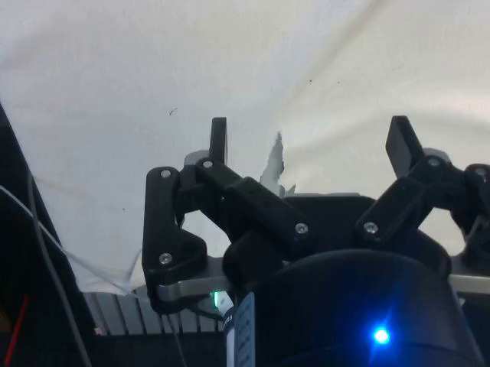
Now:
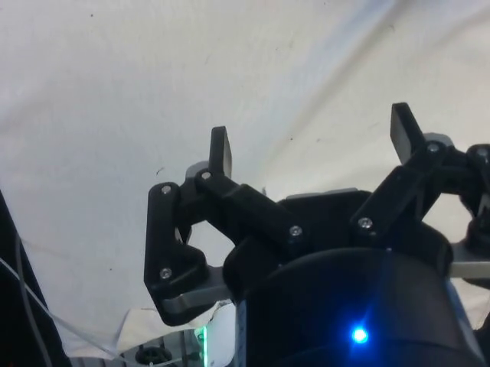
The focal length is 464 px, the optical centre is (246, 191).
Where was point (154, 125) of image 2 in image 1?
[167, 63]
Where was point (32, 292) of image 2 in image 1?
[46, 229]
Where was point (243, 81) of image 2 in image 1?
[262, 17]
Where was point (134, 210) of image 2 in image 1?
[146, 152]
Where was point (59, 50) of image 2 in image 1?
out of view
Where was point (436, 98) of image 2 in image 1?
[466, 41]
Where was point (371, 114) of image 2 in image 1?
[396, 56]
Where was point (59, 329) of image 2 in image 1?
[72, 265]
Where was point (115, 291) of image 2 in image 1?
[128, 231]
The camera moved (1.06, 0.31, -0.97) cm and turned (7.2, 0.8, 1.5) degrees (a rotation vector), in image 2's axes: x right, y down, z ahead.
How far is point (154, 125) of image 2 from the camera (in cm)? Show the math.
Same point in image 1: (167, 63)
Lens distortion: small
With the camera's turn undone = (167, 63) rotated by (-7.2, -0.8, -1.5) degrees = (160, 126)
Disparity in x = 160 - 154 = 6 px, too small to triangulate
Depth by eye ≈ 60.4 cm
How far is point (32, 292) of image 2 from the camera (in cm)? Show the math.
Same point in image 1: (46, 229)
Lens distortion: small
With the camera's turn undone = (46, 229) rotated by (-7.2, -0.8, -1.5) degrees = (36, 295)
Disparity in x = 36 - 32 = 4 px, too small to triangulate
Depth by eye ≈ 77.7 cm
